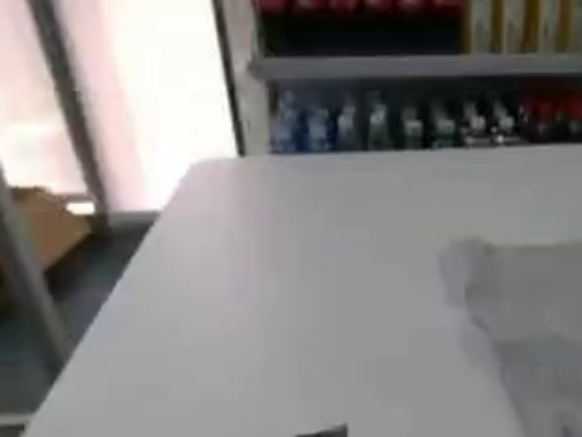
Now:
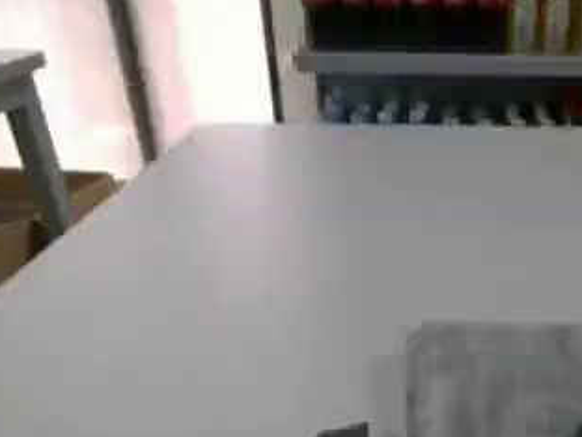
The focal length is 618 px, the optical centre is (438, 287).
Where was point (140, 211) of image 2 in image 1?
[171, 274]
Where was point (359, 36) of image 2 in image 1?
[314, 40]
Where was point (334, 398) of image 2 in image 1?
out of view
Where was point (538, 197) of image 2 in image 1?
[560, 231]
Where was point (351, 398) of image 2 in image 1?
out of view
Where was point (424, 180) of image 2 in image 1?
[446, 218]
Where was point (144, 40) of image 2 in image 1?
[73, 44]
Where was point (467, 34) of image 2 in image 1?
[423, 35]
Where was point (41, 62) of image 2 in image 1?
out of view
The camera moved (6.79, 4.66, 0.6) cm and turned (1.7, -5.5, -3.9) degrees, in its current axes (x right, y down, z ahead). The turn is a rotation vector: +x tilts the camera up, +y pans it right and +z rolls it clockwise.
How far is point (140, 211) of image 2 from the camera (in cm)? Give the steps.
In image 1: (171, 274)
Lens distortion: small
Without the rotation = (171, 274) rotated by (-1.7, 5.5, 3.9) degrees = (240, 277)
Disparity in x = 240 - 140 = 100 px
Pixels from centre = 240 - 438 = -198 px
Depth = (focal length × move right - pixels from centre × move ahead) / disparity = (618 × 6.79 - (-198) × 0.6) / 100 = (4196.22 - (-118.8)) / 100 = 4315.02 / 100 = 43.2 cm
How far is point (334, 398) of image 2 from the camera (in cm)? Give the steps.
In image 1: out of view, so can't triangulate
Depth by eye ≈ 26.5 cm
